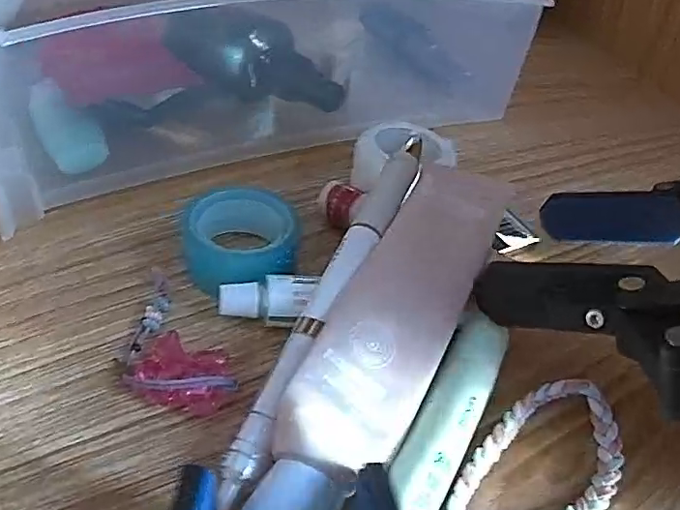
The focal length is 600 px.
Let me know whether the blue tape roll located at 220,212 exceeds 0.09 m in width. Return a boolean.
=> false
I'm trying to figure out if the white pen located at 241,465 or the blue tape roll located at 220,212 is closer to the camera. Which? Tell me briefly.
=> The white pen, I think.
Estimate depth: the white tape roll located at 375,142. Tell me briefly.
=> 0.214 m, roughly.
